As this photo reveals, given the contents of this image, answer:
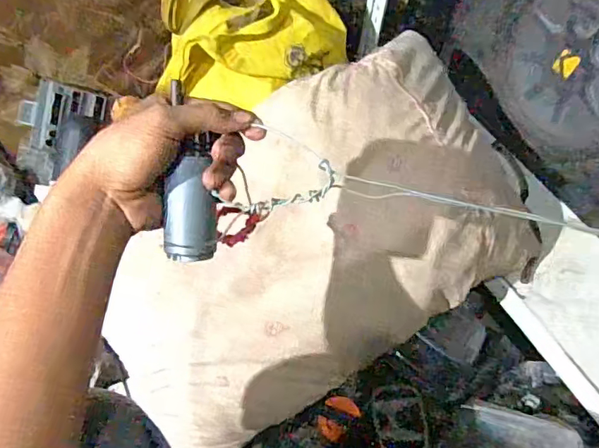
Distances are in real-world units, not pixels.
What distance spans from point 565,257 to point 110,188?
67.3 cm

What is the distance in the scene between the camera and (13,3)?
0.740 metres

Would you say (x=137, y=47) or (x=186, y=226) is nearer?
(x=186, y=226)

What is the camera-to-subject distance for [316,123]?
606 millimetres

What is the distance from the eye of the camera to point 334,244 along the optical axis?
57.2 centimetres

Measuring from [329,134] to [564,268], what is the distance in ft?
1.356

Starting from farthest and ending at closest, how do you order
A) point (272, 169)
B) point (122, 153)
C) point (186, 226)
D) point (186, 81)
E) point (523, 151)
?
point (523, 151) > point (186, 81) > point (272, 169) > point (186, 226) > point (122, 153)

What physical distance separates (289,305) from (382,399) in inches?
8.88

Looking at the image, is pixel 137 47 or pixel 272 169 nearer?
pixel 272 169

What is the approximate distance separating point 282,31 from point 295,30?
0.052 ft

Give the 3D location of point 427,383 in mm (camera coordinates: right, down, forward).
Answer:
(173, 217, 697)

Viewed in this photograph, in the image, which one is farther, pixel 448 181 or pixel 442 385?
pixel 442 385

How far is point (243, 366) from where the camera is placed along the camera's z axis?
0.588 m

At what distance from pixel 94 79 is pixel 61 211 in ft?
2.003

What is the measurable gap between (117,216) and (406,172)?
0.371m

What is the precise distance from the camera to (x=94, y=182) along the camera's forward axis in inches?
12.67

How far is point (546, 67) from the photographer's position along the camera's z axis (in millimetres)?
763

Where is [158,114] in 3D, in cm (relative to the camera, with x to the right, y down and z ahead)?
(-8.8, -6.8, 32.0)

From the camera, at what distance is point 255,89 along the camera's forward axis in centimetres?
70.5

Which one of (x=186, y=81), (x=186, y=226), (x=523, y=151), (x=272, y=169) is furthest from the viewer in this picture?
(x=523, y=151)

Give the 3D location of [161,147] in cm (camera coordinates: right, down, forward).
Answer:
(-8.8, -4.8, 32.7)

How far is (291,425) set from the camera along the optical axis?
688 mm

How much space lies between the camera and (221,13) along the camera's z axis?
2.165ft
